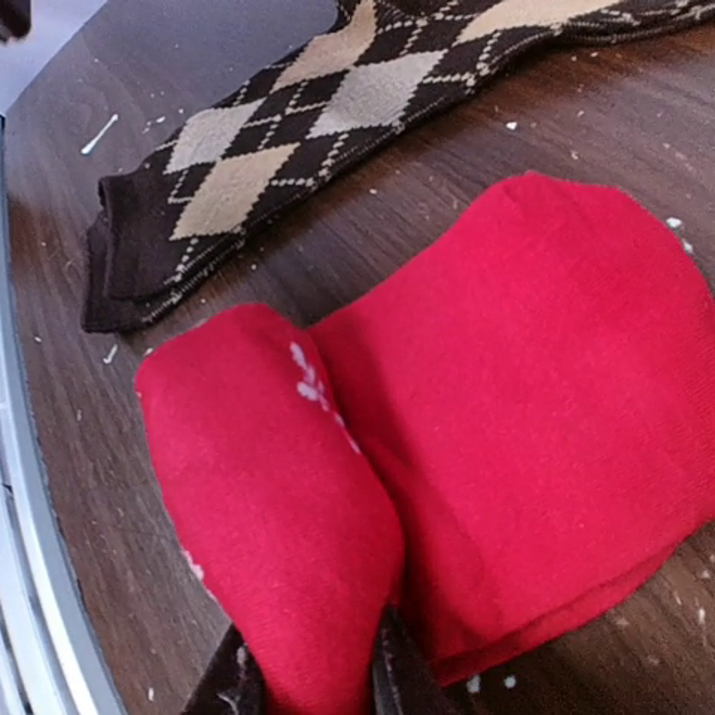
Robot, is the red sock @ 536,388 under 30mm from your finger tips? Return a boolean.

false

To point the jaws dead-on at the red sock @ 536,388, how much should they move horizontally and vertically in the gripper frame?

right: 40mm, up: 46mm

